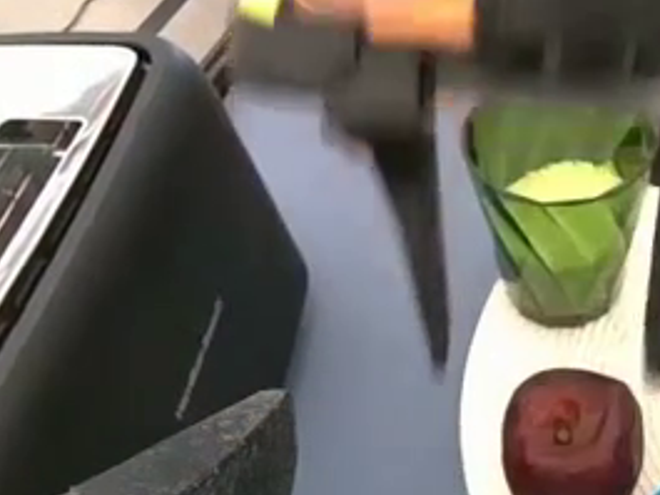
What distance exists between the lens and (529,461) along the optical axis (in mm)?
313

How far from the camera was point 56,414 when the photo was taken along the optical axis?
0.906 feet

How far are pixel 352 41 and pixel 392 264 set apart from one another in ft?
0.92

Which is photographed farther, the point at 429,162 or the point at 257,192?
the point at 257,192

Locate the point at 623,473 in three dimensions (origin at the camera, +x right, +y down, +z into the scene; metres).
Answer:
(0.117, 0.091, 0.304)

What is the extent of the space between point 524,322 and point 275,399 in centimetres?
35.2

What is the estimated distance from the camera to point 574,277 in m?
0.38

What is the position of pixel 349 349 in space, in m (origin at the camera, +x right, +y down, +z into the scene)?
(0.013, 0.057, 0.456)

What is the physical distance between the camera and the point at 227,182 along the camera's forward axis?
14.75 inches

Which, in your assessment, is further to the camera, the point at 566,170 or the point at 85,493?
the point at 566,170

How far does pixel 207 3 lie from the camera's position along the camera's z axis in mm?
2287

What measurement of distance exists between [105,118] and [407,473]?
214 mm

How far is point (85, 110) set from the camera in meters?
0.34

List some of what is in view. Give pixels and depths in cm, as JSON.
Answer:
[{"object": "dark-red fruit", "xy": [571, 446], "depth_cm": 30.6}]

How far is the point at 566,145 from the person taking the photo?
39.5 centimetres

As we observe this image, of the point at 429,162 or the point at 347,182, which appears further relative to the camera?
the point at 347,182

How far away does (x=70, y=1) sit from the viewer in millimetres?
2452

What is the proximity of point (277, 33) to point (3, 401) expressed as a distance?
0.14 meters
